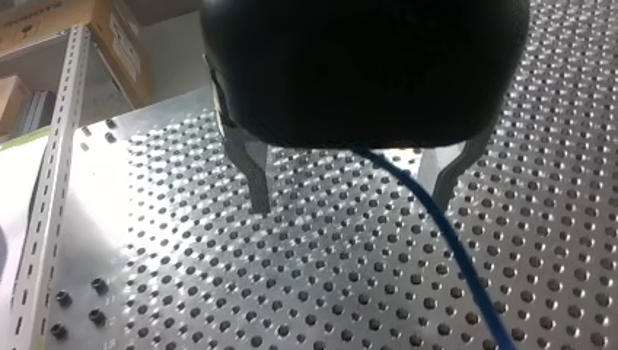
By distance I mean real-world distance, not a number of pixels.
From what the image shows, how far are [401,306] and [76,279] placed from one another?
272 mm

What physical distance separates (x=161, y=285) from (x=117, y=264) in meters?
0.053

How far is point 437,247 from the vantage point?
331mm

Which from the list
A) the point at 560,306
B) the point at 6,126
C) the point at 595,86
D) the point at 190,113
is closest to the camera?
the point at 560,306

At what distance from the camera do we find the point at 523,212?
34.2 cm

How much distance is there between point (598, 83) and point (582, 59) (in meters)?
0.046

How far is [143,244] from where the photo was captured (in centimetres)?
39.1

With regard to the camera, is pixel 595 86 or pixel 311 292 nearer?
pixel 311 292

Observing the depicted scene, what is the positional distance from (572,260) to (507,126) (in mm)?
147

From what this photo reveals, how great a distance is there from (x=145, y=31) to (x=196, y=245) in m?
2.322

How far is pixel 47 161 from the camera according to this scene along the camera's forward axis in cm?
50.0

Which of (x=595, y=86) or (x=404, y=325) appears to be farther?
(x=595, y=86)

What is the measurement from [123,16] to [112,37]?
1.117 ft

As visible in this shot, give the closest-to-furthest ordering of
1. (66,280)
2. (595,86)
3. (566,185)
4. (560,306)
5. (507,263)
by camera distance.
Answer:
(560,306)
(507,263)
(566,185)
(66,280)
(595,86)

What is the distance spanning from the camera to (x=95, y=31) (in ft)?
4.824

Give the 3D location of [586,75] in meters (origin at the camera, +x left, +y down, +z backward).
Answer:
(-0.270, -0.113, -0.440)

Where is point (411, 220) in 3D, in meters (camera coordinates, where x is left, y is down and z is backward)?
(-0.078, 0.025, -0.351)

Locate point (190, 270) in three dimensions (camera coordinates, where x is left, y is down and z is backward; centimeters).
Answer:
(10.2, 6.7, -36.4)

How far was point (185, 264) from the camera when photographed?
36.6 centimetres

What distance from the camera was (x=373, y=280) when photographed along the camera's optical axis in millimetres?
324

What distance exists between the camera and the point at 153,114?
1.748 ft

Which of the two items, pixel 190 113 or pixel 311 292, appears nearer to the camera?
pixel 311 292

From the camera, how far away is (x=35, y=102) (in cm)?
159.1
